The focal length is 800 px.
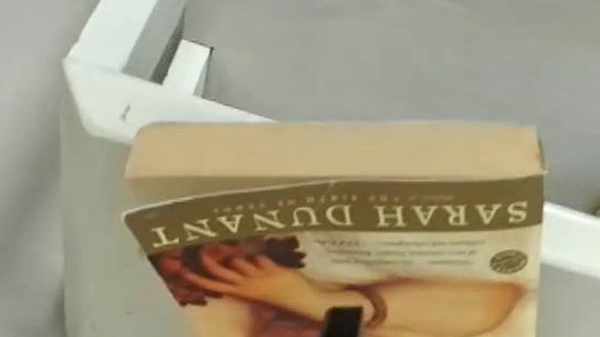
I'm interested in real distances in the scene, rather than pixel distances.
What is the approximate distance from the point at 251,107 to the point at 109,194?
0.26 m

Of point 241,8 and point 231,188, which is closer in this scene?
point 231,188

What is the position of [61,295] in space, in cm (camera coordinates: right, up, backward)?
(-12.6, -6.9, -45.2)

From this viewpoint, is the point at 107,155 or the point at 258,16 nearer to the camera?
the point at 107,155

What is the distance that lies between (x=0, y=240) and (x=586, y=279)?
32.0 cm

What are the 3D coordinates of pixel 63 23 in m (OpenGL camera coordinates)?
(-0.158, 0.098, -0.589)

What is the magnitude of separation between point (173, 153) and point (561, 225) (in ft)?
0.48

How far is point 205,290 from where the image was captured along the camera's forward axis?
0.958ft

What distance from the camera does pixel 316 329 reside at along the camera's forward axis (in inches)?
11.98

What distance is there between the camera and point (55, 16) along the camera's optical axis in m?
0.59

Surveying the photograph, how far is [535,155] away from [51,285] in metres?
0.31

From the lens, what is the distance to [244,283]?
287mm

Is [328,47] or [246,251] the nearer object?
[246,251]

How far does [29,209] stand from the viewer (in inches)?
18.96

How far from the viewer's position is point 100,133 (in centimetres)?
29.1

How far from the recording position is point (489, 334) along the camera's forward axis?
28.8cm

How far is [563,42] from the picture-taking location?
0.47 metres

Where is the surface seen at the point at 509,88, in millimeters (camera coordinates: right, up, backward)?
(135, 52, -506)

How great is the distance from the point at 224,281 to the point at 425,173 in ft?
0.29

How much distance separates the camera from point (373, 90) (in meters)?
0.53

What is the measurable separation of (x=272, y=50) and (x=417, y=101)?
9.9 centimetres

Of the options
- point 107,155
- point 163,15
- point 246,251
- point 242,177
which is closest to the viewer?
point 242,177

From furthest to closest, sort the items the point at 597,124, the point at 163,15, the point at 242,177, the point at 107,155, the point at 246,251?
the point at 597,124 > the point at 163,15 > the point at 107,155 > the point at 246,251 > the point at 242,177
